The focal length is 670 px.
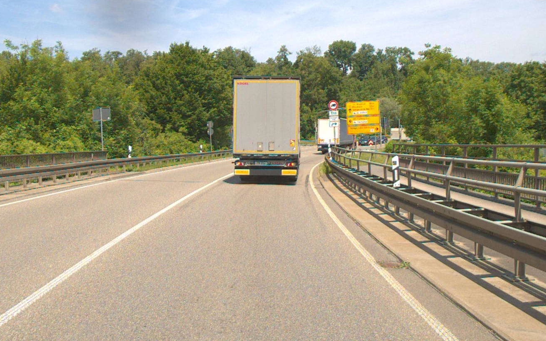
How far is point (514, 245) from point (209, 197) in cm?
1300

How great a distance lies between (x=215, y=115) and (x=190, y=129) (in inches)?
186

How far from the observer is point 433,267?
8.30 m

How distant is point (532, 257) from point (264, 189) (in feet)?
54.6

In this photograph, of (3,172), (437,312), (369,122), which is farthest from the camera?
(369,122)

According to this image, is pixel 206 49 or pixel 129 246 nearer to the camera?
pixel 129 246

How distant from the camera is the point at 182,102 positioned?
205 ft

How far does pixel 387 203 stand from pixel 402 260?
6.27 meters

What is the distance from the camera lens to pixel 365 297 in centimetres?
692

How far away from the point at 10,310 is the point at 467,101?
85.9 ft

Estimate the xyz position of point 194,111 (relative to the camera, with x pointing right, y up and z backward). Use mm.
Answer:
(-7489, 5348, -63758)

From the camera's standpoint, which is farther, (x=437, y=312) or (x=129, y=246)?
(x=129, y=246)

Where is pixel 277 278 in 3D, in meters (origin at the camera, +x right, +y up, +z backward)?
(0.06, -1.19, -7.83)

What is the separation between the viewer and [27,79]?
3551 cm

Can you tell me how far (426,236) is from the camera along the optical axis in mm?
10792

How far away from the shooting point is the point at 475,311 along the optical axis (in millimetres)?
6246

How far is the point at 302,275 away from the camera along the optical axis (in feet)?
26.2

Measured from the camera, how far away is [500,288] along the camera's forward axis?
23.0 ft

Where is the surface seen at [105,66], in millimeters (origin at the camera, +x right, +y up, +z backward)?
(-10186, 6001, -40250)

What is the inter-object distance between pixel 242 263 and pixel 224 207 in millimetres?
7460

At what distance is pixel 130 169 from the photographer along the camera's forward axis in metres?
33.0

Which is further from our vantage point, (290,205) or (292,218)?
(290,205)

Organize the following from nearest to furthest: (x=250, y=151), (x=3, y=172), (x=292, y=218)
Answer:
1. (x=292, y=218)
2. (x=3, y=172)
3. (x=250, y=151)
